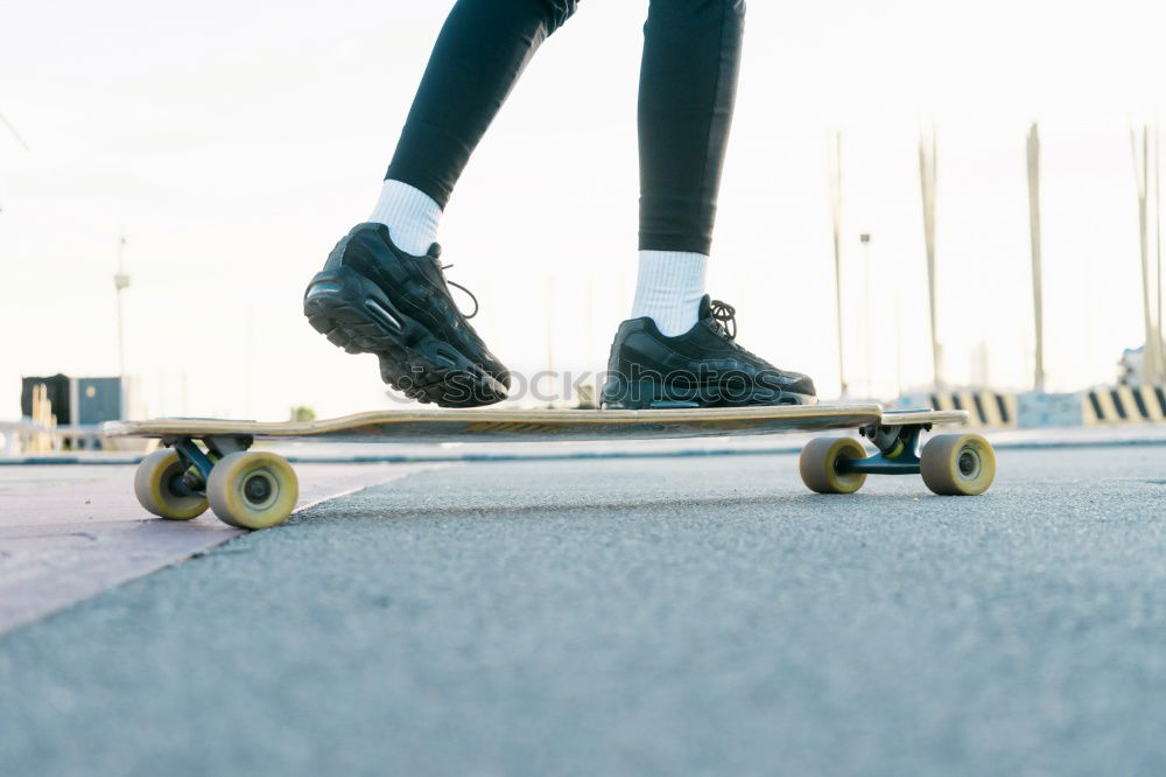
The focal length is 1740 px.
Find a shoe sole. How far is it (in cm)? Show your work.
Location: (394, 342)
Opposite edges: (308, 286), (492, 403)
Span in the image = sqrt((492 - 308)^2 + (403 - 286)^2) = 218 px
True span: about 23.5 cm
Depth = focal length * true span / span in the image = 1740 * 23.5 / 218 = 187.6 cm
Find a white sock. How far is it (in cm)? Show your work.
Location: (669, 289)
Opposite edges: (664, 334), (676, 251)
Span in the image = sqrt((676 - 664)^2 + (334 - 251)^2) = 84 px
True span: about 9.6 cm
Depth = focal length * true span / span in the image = 1740 * 9.6 / 84 = 198.9 cm
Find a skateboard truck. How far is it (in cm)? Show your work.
Location: (890, 450)
Opposite edges: (838, 470), (931, 429)
Span in the image = sqrt((931 - 838)^2 + (470 - 429)^2) = 102 px
True span: about 12.8 cm
Depth = focal length * true span / span in the image = 1740 * 12.8 / 102 = 218.4 cm
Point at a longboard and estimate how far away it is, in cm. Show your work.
Location: (272, 482)
Opposite edges: (111, 433), (985, 440)
Span in the image = sqrt((985 - 111)^2 + (440 - 433)^2) = 874 px
True span: about 97.1 cm
Depth = focal length * true span / span in the image = 1740 * 97.1 / 874 = 193.3 cm
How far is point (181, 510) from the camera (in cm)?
194.6
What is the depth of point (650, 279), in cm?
199.0
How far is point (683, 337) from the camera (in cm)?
198.8
